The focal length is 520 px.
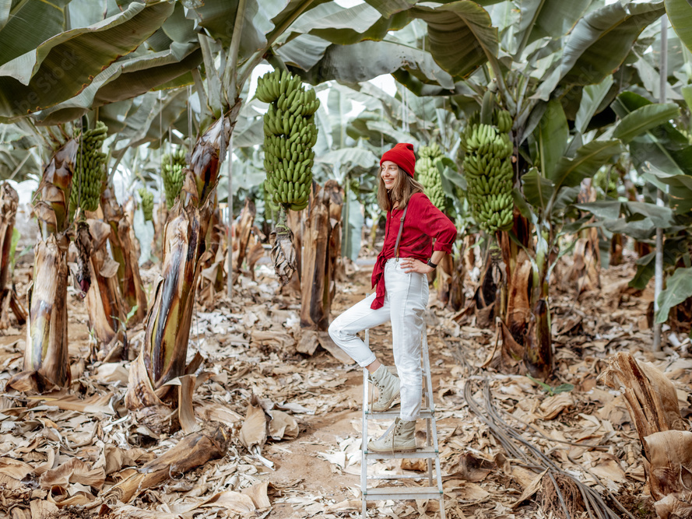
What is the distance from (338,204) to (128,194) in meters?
5.04

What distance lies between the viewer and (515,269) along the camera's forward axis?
4504mm

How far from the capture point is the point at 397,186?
2648mm

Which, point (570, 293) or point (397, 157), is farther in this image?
point (570, 293)

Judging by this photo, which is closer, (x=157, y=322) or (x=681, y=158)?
(x=157, y=322)

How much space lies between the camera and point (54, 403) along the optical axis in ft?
11.4

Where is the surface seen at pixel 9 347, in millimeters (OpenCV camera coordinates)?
(-3436, 899, 5226)

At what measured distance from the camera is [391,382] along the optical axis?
9.01ft

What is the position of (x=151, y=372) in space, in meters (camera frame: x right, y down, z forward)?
(-1.25, 0.72, 3.29)

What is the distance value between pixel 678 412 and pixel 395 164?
5.95 feet

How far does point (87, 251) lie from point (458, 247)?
4.96 metres

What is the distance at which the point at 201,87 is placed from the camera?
344 cm

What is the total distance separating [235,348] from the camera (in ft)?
17.3

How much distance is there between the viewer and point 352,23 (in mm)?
3671

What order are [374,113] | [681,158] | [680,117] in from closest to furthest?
[681,158] → [680,117] → [374,113]

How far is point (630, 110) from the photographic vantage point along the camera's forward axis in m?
4.56

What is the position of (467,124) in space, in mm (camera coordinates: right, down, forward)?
(1099, -1219, 4683)

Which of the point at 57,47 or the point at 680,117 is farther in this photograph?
the point at 680,117

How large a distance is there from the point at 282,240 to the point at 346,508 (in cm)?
158

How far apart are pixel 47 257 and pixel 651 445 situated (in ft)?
12.8

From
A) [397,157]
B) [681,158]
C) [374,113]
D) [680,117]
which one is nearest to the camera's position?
[397,157]

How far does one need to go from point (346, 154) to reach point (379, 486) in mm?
5572

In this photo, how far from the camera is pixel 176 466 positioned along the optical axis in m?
2.85
